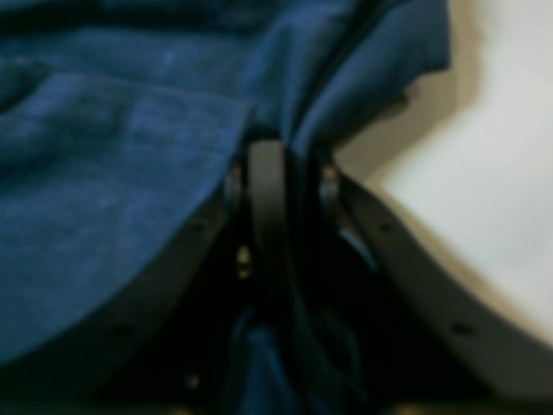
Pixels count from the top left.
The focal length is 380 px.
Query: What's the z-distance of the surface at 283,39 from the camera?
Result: I'd estimate 113 mm.
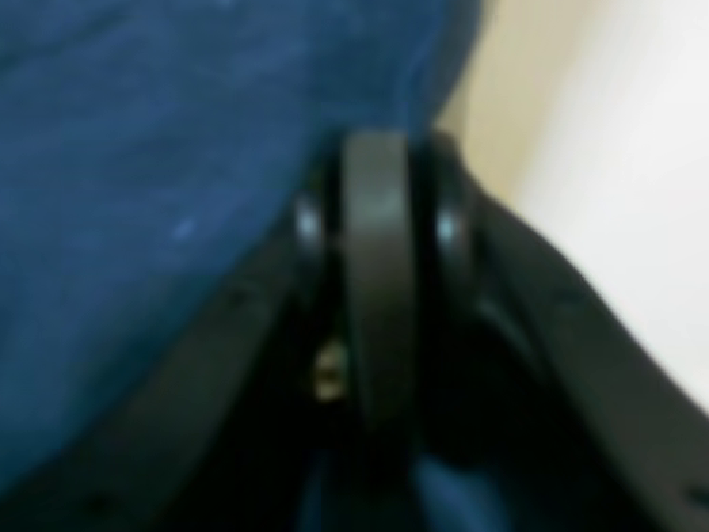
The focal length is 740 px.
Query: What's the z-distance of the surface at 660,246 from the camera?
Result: I'd estimate 122 mm.
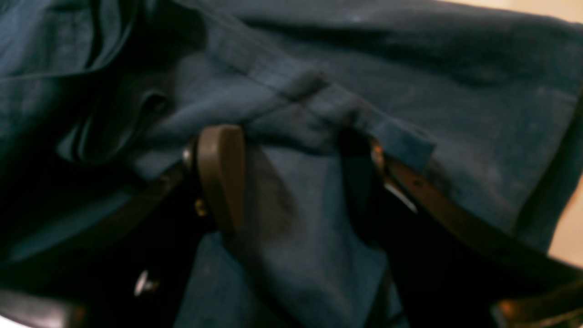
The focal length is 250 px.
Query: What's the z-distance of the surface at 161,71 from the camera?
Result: I'd estimate 123 mm.
